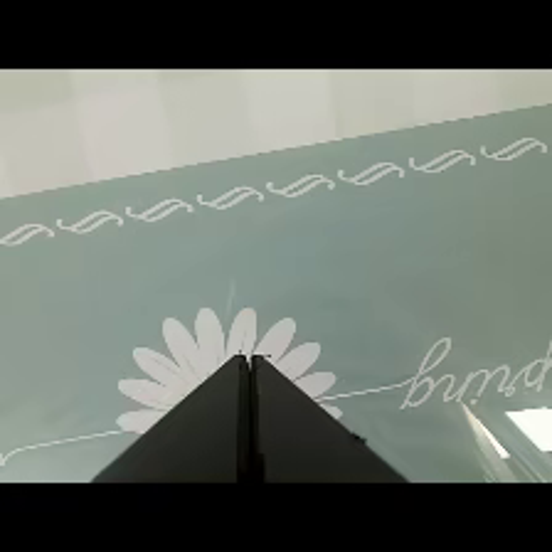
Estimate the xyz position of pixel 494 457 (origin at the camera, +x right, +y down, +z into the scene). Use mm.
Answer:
(134, 97, 334)

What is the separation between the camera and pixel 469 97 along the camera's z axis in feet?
0.931

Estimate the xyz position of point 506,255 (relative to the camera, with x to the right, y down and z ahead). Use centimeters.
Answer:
(12.9, -1.6, 30.5)

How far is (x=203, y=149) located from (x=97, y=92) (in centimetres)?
5.5

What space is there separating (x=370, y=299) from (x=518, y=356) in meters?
0.089

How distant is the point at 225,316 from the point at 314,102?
0.377 ft

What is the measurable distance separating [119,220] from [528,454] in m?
0.259

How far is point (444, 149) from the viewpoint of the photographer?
290mm

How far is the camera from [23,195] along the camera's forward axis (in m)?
0.287

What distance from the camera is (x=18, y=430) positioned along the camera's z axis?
1.043ft

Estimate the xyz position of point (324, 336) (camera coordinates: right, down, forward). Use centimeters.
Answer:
(3.5, 2.7, 31.2)

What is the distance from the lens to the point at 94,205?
290 millimetres

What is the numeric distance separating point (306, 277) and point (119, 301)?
96 mm

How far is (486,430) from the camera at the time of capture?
33.0cm

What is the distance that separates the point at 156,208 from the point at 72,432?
0.429ft

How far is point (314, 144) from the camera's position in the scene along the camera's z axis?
28.7 centimetres

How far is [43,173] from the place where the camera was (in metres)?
0.284

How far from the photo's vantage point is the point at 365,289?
1.005ft
